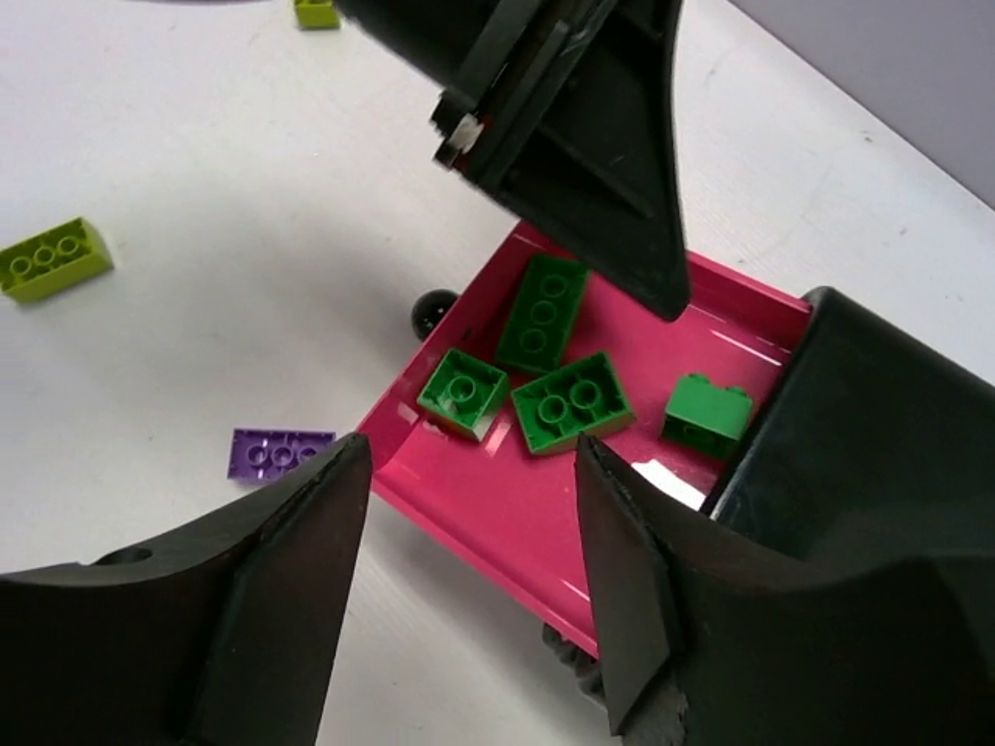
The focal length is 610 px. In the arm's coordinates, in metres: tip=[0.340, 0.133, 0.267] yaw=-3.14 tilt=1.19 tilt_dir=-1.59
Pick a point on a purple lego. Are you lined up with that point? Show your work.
Purple lego: pixel (265, 454)
Going straight down, the gripper lands at: (469, 507)
Gap right in the image ≈ -0.129 m
Gap up in the image ≈ 0.041 m
Image right, in the arm's axes = (cos(yaw), sin(yaw)) = (cos(-3.14), sin(-3.14)) = (-1.000, -0.002)
Image up, in the arm's axes = (-sin(yaw), cos(yaw)) = (0.002, -1.000)
Move = gap right × image right + gap up × image up = -0.129 × (-1.000, -0.002) + 0.041 × (0.002, -1.000) = (0.129, -0.041) m
Target = tip + move = (0.340, 0.133) + (0.129, -0.041) = (0.469, 0.092) m
Distance to move = √(0.129² + (-0.041)²) = 0.135 m
Lined up (within 0.02 m)? 0.135 ≥ 0.02, so no
